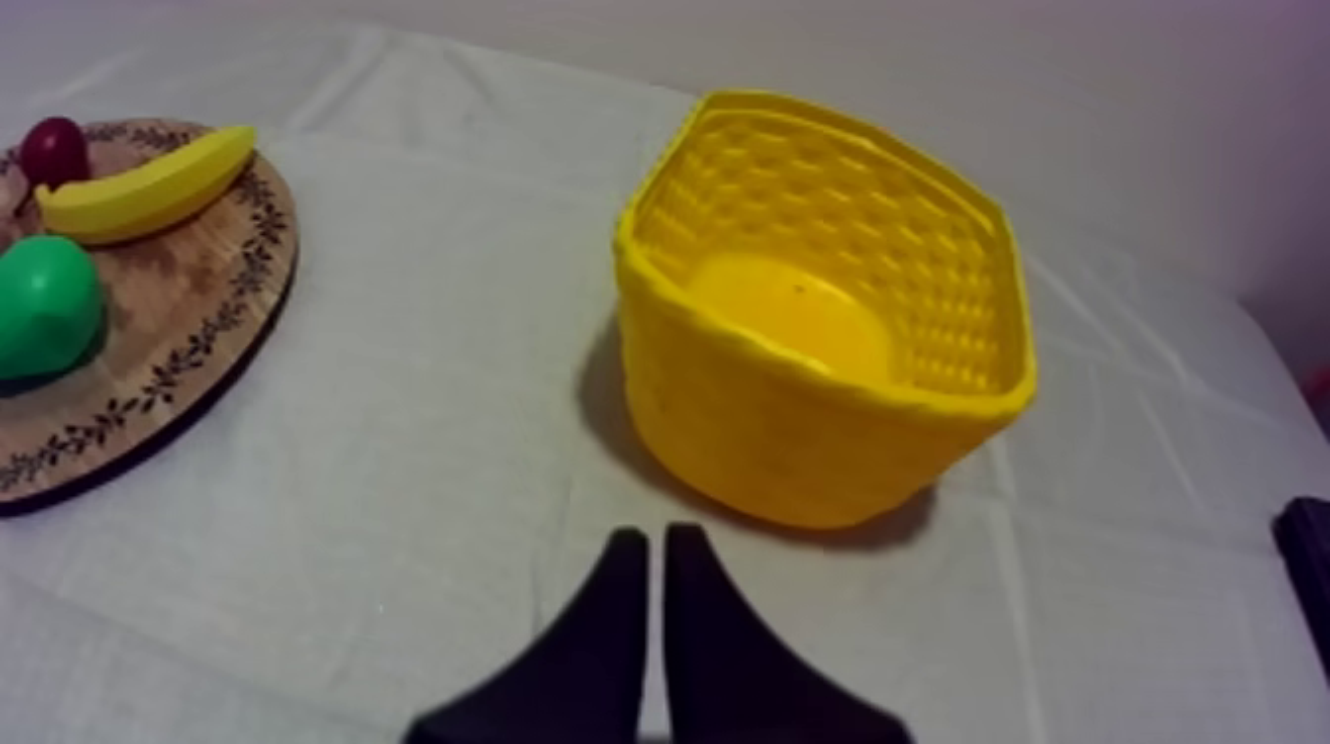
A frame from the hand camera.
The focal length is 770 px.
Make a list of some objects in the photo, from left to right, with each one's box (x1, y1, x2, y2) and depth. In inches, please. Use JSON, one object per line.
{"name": "round wooden board", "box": [0, 119, 297, 514], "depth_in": 12.6}
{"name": "green toy fruit", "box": [0, 235, 103, 382], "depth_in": 9.8}
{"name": "dark red toy fruit", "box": [18, 117, 91, 190], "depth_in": 12.8}
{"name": "yellow toy banana", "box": [34, 127, 255, 245], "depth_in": 13.0}
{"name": "yellow basket", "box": [616, 91, 1035, 528], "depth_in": 17.5}

